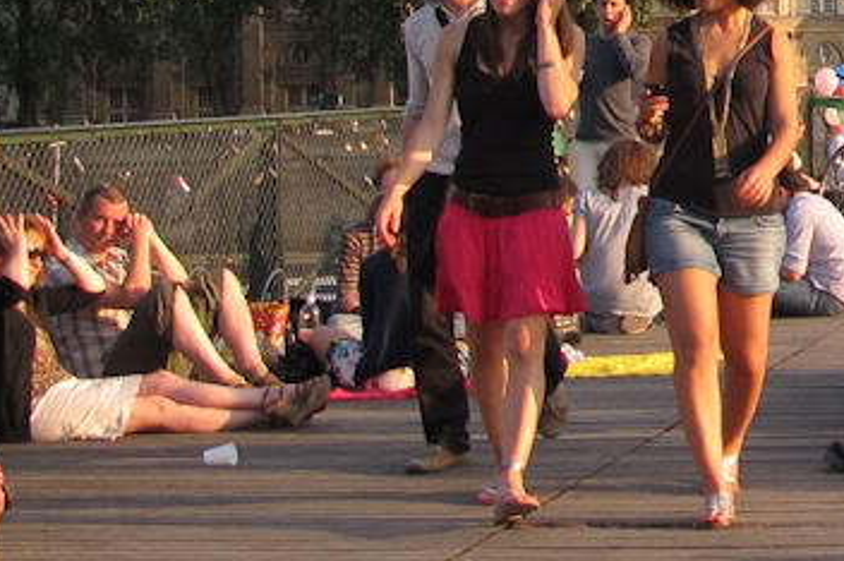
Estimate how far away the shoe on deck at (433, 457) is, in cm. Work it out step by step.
Edge pixels: (410, 459), (465, 459)
Real span ≈ 20.3 cm
Apparent span = 465 - 410 = 55 px
Focal length ≈ 2600 px
Depth = focal length * real span / apparent span = 2600 * 20.3 / 55 = 959.6 cm
